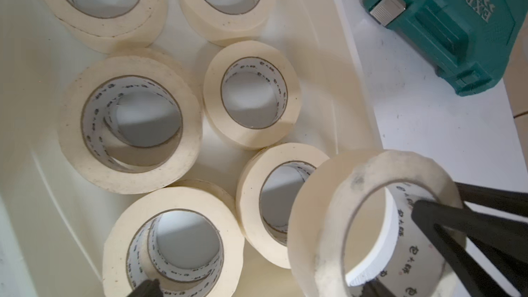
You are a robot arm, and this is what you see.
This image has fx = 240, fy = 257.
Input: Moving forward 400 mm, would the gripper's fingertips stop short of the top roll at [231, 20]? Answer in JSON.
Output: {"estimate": false}
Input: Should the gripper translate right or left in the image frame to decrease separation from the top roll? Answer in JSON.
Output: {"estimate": "left"}
